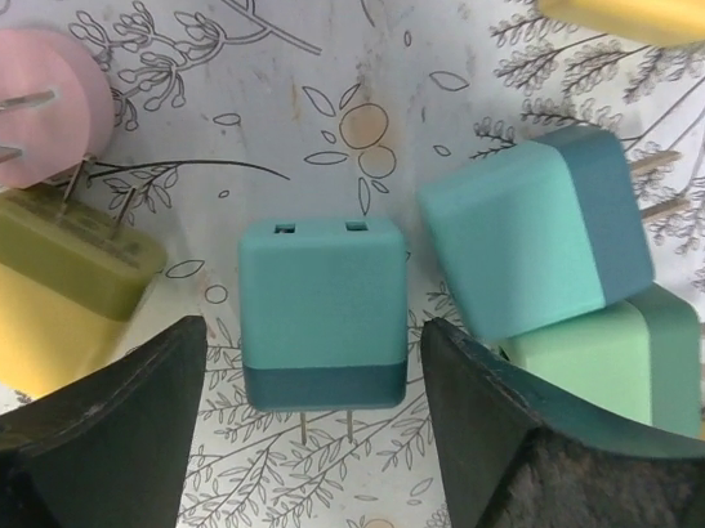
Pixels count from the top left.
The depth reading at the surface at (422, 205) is 136 millimetres.
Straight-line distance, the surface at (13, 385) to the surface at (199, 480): 67 millimetres.
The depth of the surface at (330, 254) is 128 millimetres.
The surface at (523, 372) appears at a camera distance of 106 millimetres.
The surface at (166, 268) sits 153 millimetres from the camera.
